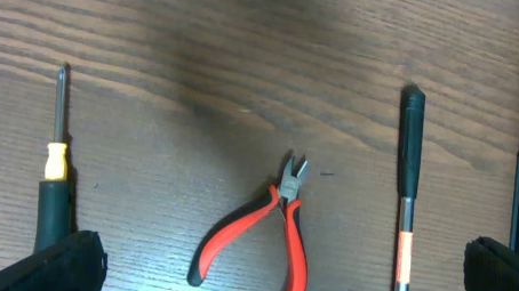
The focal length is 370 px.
In this photo, is the gripper on the right or the left side of the screwdriver at 56,186? -> right
Moving the red pliers at 281,196 toward the screwdriver at 56,186: is that a move to the left or to the right in this view? -> left
Moving the gripper 30 cm ahead, are its fingertips carried past the red pliers at 281,196? Answer yes or no. -> yes
Would 20 cm of travel straight ahead put the fingertips further forward than the screwdriver at 56,186? Answer yes or no. -> yes
